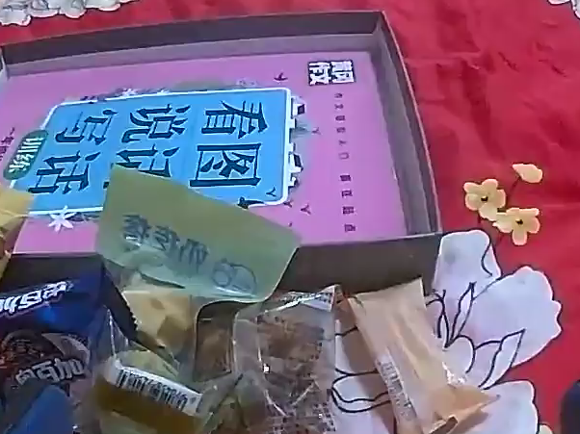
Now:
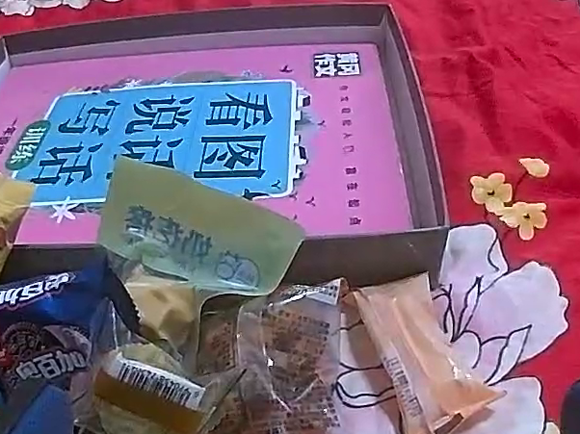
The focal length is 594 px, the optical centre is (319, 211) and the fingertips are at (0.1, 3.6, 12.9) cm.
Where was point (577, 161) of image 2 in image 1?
[571, 166]
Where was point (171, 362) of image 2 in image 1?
[168, 368]
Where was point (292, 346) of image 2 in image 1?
[288, 352]
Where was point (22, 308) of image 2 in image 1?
[21, 316]
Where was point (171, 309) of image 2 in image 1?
[168, 316]
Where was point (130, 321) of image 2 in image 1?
[128, 329]
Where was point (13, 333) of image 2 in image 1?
[13, 341]
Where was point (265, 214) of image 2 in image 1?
[261, 221]
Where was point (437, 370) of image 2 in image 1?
[431, 374]
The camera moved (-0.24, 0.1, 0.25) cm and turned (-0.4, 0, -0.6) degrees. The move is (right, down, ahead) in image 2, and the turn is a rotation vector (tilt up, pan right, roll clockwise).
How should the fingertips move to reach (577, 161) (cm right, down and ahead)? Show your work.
Same point in image 1: (571, 166)
Lens distortion: too large to triangulate
Estimated depth ≈ 31.8 cm
Right of the camera ≈ 14.8 cm
Down from the camera ≈ -2.9 cm
From the fingertips = (right, down, depth) - fingertips = (14.8, -2.9, 31.8) - (0.1, 3.6, 12.9) = (14.7, -6.5, 18.9) cm
Would the fingertips close on that exact spot? no
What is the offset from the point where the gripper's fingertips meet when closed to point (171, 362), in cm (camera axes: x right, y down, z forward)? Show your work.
Same point in image 1: (168, 368)
Lens distortion: small
With the camera's turn undone = (168, 368) rotated by (0.4, 0, 0.6) degrees = (167, 362)
Parallax in x = 167 - 171 = -4 px, too small to triangulate
Estimated depth ≈ 19.1 cm
Right of the camera ≈ -5.0 cm
Down from the camera ≈ 5.1 cm
From the fingertips = (right, down, depth) - fingertips = (-5.0, 5.1, 19.1) - (0.1, 3.6, 12.9) = (-5.1, 1.5, 6.2) cm
Would the fingertips close on that exact spot? no
